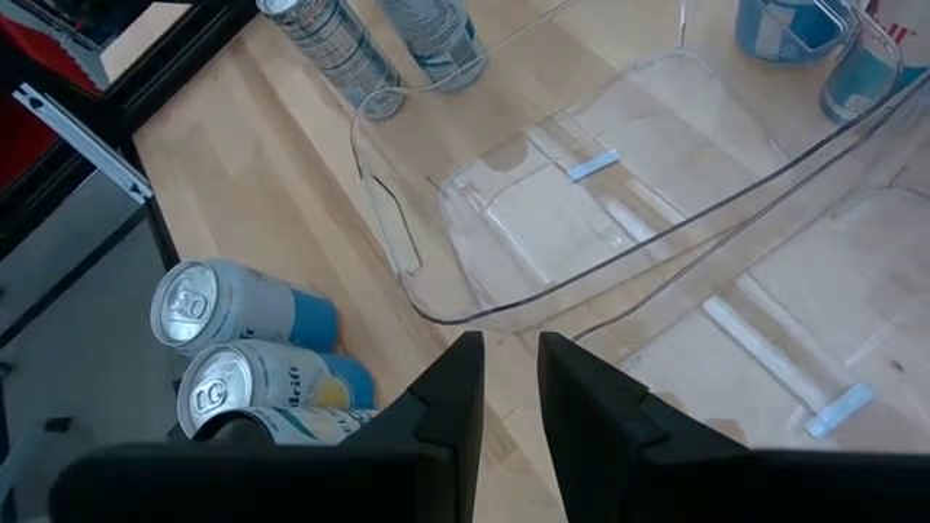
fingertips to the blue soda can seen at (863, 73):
8.1 in right, 2.5 in up, 7.1 in forward
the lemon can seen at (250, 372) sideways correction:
5.1 in left
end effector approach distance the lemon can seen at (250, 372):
4.8 in
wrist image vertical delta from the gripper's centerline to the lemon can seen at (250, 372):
3.5 in down
